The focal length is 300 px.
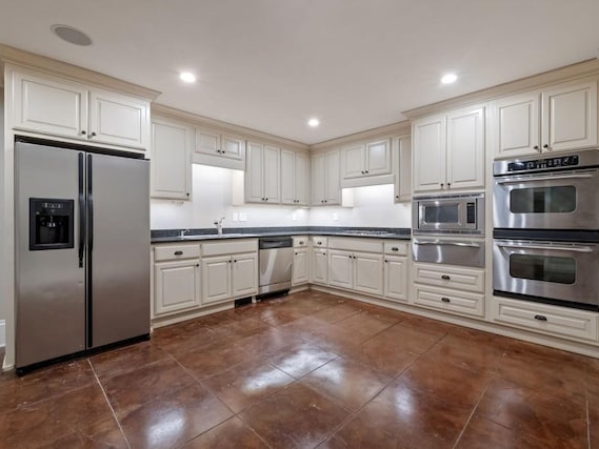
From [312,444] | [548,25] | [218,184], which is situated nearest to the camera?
[312,444]

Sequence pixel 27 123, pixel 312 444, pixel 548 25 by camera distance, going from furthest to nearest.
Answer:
pixel 27 123 > pixel 548 25 > pixel 312 444

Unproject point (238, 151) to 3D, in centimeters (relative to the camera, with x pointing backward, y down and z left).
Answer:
(-428, -104, 86)

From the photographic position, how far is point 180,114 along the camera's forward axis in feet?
11.9

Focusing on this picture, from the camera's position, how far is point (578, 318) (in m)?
2.45

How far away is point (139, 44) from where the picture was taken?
228 cm

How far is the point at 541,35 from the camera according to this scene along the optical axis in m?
2.04

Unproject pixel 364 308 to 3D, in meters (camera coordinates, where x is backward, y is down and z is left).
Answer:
(-3.82, 1.09, -0.85)

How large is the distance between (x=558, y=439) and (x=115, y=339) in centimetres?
325

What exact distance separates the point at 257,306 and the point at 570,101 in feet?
12.8

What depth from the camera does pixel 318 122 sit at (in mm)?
3991

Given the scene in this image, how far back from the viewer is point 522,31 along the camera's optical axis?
200 centimetres

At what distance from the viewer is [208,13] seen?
1921 millimetres

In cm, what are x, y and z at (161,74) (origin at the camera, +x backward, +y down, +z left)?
(-271, -135, 123)

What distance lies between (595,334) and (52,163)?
15.2 ft

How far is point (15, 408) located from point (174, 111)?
9.85 ft

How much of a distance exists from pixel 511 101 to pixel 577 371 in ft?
7.82

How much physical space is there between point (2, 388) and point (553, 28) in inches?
178

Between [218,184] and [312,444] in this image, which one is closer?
[312,444]

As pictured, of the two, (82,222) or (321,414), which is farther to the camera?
(82,222)

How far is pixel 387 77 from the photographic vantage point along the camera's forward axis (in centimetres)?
272

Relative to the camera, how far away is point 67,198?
2.51 metres
